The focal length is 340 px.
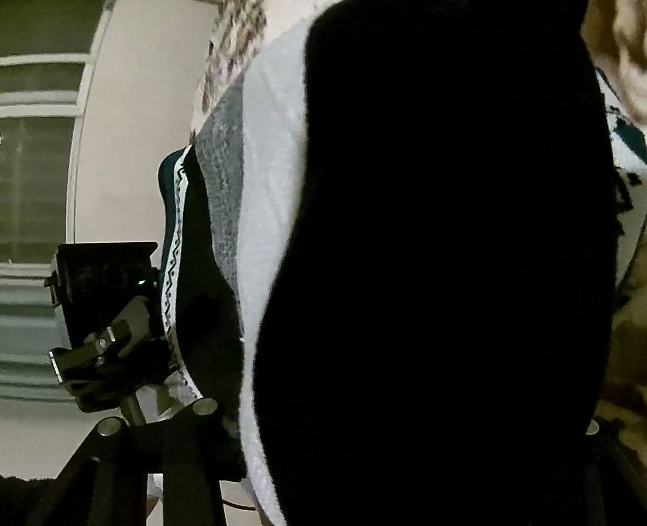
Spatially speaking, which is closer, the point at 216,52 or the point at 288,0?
the point at 288,0

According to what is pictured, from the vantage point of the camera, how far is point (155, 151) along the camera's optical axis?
1.252 metres

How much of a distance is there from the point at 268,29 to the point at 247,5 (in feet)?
0.917

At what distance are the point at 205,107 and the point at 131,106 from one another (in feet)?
1.854

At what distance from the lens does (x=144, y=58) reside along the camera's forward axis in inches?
44.54

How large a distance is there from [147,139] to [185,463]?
148.8cm

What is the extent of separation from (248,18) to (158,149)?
2.697 feet

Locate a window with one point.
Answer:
(4,129)

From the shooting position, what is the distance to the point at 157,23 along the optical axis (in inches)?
42.88

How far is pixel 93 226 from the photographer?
1.287 metres

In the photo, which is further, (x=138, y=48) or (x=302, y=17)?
(x=138, y=48)

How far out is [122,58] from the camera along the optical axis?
1098mm

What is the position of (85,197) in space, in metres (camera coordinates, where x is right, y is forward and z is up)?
(-1.101, 1.249, 0.289)

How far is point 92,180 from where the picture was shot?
123.5 centimetres

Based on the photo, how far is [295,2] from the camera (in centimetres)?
40.2

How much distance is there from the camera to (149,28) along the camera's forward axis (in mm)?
1087

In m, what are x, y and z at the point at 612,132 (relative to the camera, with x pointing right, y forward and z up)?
(0.126, 0.098, 0.057)

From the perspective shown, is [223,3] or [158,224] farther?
[158,224]
